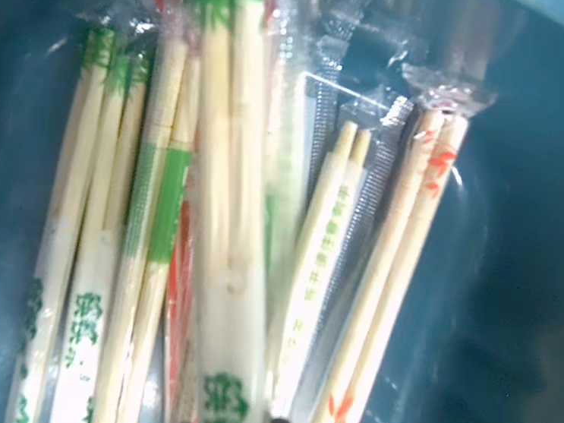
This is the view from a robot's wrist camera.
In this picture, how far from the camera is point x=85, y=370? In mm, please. Maybe 133 mm.
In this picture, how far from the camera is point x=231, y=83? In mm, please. Maybe 86 mm.
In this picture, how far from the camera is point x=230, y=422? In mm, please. Maybe 81 mm.
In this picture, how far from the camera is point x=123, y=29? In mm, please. Maybe 117 mm.
